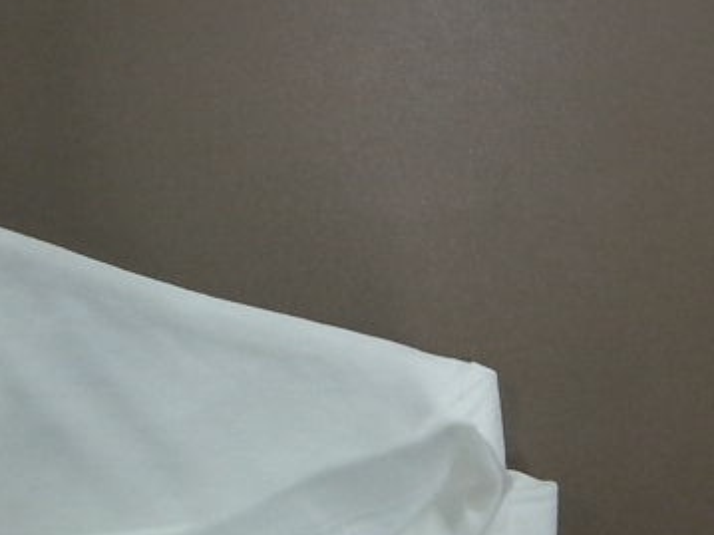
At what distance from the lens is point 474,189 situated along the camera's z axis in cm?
31.0

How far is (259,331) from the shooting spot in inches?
11.16

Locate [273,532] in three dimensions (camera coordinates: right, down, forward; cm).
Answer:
(-2.3, 7.4, 26.7)

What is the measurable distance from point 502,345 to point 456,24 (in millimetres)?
117

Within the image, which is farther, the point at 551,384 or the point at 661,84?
the point at 661,84

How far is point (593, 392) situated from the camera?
295 mm

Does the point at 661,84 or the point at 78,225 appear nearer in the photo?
the point at 78,225

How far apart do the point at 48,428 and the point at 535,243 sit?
16.2 centimetres

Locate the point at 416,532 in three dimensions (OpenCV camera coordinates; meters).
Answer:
(0.017, 0.075, 0.267)

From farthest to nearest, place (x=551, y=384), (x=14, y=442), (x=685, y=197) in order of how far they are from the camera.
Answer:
(x=685, y=197), (x=551, y=384), (x=14, y=442)

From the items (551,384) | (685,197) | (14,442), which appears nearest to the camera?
(14,442)

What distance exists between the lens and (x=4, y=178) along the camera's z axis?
0.980 feet

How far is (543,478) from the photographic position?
11.32 inches

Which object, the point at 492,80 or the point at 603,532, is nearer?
the point at 603,532

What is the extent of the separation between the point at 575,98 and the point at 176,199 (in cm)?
14.4

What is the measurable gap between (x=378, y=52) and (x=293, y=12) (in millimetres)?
33

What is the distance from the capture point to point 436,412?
0.278 m

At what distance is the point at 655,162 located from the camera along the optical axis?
318mm

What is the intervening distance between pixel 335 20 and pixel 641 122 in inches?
4.54

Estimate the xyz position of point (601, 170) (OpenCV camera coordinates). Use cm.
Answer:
(8.5, -3.4, 31.6)

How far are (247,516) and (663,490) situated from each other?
12.8 centimetres

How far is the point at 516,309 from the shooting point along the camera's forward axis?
0.985 feet

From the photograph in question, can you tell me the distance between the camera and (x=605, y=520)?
0.934ft
